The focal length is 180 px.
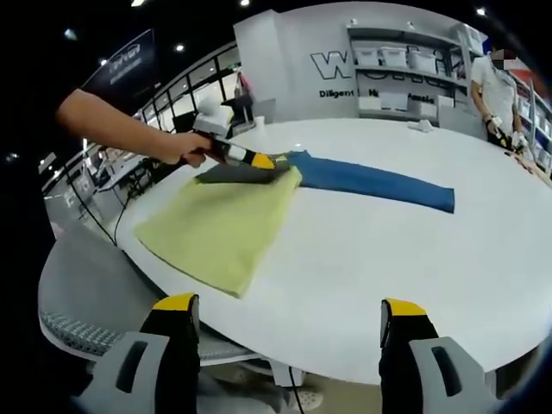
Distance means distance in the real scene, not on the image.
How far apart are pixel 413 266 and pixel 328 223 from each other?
5.18 inches

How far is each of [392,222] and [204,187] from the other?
0.44 metres

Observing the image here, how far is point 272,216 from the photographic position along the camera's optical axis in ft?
0.95

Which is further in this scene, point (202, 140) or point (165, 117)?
point (165, 117)

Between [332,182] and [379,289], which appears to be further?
[332,182]

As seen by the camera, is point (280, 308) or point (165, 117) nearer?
point (280, 308)

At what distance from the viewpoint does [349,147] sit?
1.680 ft

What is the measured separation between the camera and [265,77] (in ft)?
6.94

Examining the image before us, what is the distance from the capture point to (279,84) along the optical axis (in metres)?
2.16

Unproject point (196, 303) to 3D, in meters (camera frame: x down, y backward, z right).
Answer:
(0.052, -0.090, -0.054)

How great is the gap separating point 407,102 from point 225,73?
344.6cm

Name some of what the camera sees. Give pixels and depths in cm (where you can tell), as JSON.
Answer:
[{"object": "grey mesh chair", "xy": [78, 293]}, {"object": "blue sleeve", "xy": [379, 183], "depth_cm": 31.2}]

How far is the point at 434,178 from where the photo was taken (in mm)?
300

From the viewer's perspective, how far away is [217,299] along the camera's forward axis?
183 millimetres

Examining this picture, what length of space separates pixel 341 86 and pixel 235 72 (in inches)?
87.80

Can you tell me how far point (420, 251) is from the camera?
0.18 m

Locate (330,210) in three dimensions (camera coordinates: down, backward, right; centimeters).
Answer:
(-0.9, -27.9, 6.9)

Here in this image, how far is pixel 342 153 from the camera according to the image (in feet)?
1.53
